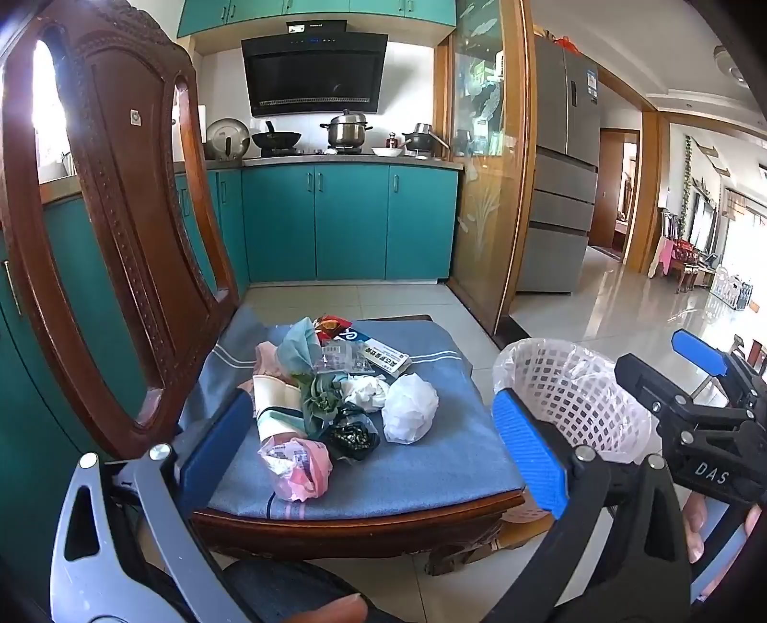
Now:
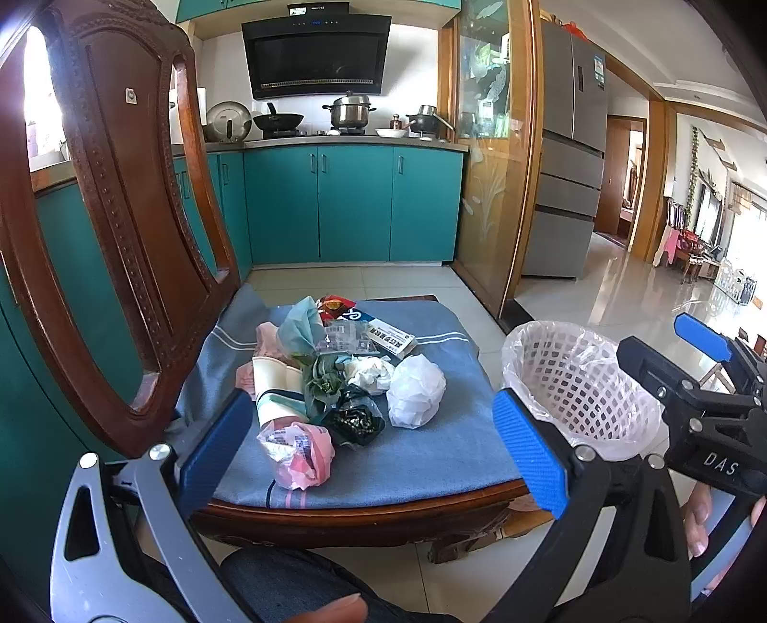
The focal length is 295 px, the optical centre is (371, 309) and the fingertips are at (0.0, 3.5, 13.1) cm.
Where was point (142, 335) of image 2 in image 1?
[146, 352]
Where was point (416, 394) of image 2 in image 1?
[410, 411]
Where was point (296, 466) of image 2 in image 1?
[296, 478]
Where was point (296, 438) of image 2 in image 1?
[296, 453]
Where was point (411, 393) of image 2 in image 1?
[405, 410]
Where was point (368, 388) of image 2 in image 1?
[364, 405]
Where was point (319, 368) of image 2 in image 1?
[317, 386]
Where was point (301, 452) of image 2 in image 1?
[300, 465]
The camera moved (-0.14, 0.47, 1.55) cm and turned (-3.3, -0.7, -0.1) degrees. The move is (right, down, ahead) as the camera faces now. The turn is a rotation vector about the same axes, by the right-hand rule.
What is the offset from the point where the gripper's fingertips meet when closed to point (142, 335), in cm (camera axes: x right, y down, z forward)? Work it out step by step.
Same point in image 1: (146, 352)
Lens distortion: too large to triangulate
Depth by eye ≈ 24.3 cm
Right of the camera ≈ -24.3 cm
Down from the camera ≈ 2.8 cm
From the fingertips = (right, down, depth) - fingertips = (-24.3, 2.8, 24.3) - (0.0, 3.5, 13.1) = (-24.3, -0.7, 11.2) cm
Between the fingers? no
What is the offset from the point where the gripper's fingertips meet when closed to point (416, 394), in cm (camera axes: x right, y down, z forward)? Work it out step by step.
Same point in image 1: (410, 411)
Lens distortion: small
Without the rotation = (410, 411) rotated by (3.3, 0.7, 0.1) degrees = (413, 393)
Parallax in x = 413 - 416 = -3 px, too small to triangulate
Depth by eye ≈ 29.6 cm
Right of the camera ≈ 4.7 cm
Down from the camera ≈ 8.9 cm
From the fingertips = (right, down, depth) - fingertips = (4.7, 8.9, 29.6) - (0.0, 3.5, 13.1) = (4.7, 5.4, 16.5) cm
Between the fingers? no
